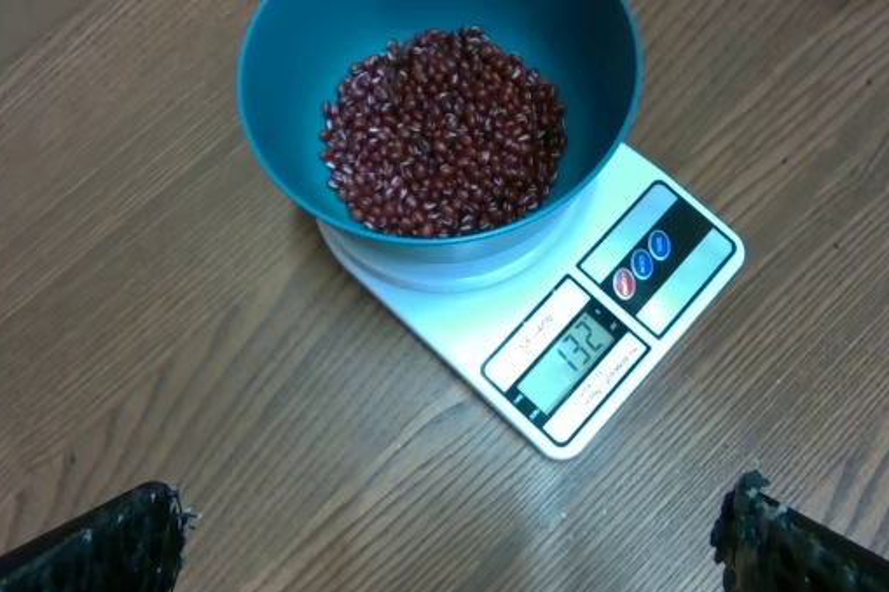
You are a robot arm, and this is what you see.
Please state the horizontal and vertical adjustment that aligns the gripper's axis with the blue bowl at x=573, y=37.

Right: 55 mm; up: 73 mm

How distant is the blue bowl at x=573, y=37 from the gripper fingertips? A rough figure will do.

Around 250 mm

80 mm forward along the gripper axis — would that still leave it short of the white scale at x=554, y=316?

Yep

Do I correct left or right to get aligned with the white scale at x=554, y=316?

Right

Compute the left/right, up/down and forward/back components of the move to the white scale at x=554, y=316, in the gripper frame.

Right: 47 mm; down: 52 mm; forward: 182 mm

